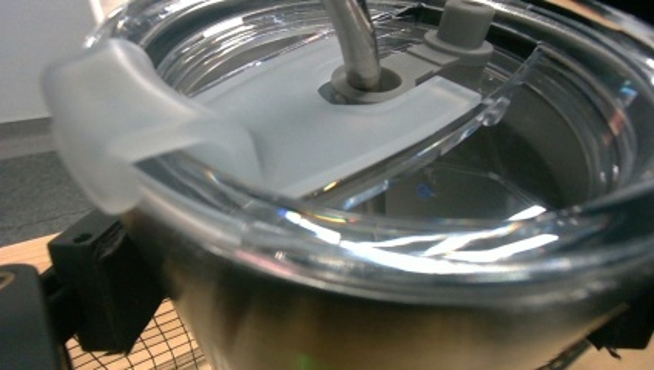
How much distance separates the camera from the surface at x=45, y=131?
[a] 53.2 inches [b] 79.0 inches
a
